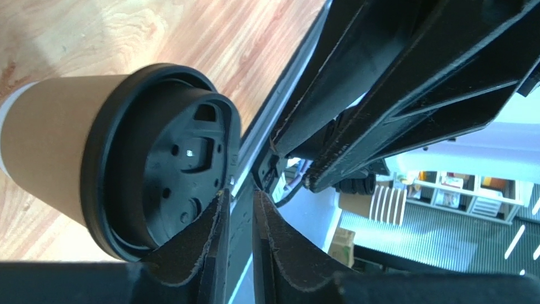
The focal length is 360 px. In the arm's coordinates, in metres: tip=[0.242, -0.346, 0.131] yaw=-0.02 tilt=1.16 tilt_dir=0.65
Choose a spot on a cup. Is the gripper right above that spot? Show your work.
Cup: at (49, 141)
Going straight down, the gripper lands at: (52, 156)
Offset right in the picture ~ -0.038 m
Offset up in the picture ~ 0.024 m
Picture right, in the arm's axes = (cos(yaw), sin(yaw)) = (cos(-0.02), sin(-0.02)) = (1.000, -0.020)
Picture up, in the arm's axes = (-sin(yaw), cos(yaw)) = (0.020, 1.000)
Move = offset right * picture right + offset up * picture up = -0.038 * (1.000, -0.020) + 0.024 * (0.020, 1.000) = (-0.038, 0.025) m
New position = tip + move = (0.242, -0.346) + (-0.038, 0.025) = (0.204, -0.321) m
Distance to move = sqrt((-0.038)**2 + 0.025**2) = 0.045 m
Lined up (within 0.02 m)? 0.045 >= 0.02, so no
